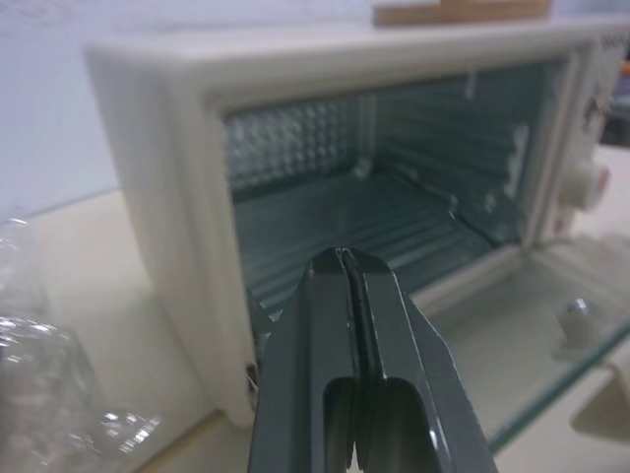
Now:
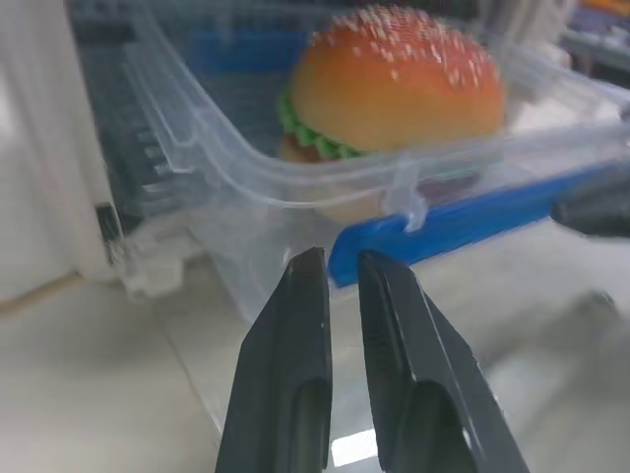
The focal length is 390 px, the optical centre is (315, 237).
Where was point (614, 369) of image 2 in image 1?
out of view
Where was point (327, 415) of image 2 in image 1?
on the gripper
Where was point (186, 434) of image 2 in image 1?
out of view
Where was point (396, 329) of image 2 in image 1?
on the gripper
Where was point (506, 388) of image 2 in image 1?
out of view
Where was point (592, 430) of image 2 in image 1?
out of view
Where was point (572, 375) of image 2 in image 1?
out of view
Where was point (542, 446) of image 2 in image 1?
out of view
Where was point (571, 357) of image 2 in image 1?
out of view
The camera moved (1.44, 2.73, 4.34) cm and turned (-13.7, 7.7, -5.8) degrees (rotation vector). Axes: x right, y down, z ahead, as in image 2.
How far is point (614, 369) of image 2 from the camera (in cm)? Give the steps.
In image 1: out of view, so can't triangulate
Depth by eye ≈ 17.5 cm
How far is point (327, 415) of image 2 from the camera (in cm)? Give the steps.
In image 1: it moves with the camera, so can't triangulate
Depth by eye ≈ 6.1 cm
